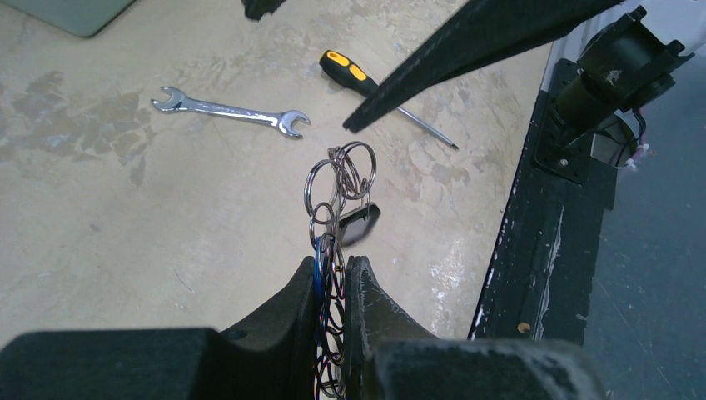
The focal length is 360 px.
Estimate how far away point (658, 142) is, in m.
0.49
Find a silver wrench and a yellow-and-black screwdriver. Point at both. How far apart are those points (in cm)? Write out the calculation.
Silver wrench: pixel (180, 103), depth ~ 39.8 cm
Yellow-and-black screwdriver: pixel (336, 64), depth ~ 42.3 cm
Difference across the image ~ 18.2 cm
Depth difference = 42.3 - 39.8 = 2.5 cm
Total distance = sqrt(difference across the image**2 + depth difference**2) = sqrt(18.2**2 + 2.5**2) = 18.4 cm
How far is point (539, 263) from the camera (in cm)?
39.1
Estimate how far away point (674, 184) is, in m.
0.47
